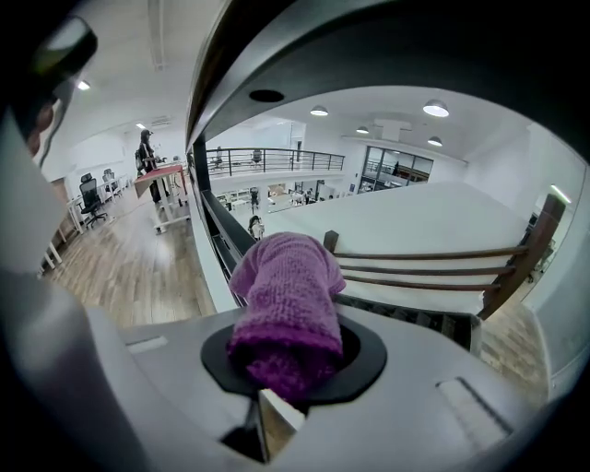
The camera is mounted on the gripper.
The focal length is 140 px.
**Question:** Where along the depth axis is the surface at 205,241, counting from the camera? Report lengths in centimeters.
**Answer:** 121.7 centimeters

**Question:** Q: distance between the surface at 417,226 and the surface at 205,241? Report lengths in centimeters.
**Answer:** 207.3 centimeters

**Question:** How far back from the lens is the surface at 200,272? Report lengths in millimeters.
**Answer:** 1023 millimeters

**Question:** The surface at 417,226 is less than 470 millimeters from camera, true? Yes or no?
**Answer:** no

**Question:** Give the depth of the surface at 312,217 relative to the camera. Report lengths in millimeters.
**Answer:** 2201 millimeters

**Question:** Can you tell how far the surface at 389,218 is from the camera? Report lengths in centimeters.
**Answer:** 130.8 centimeters

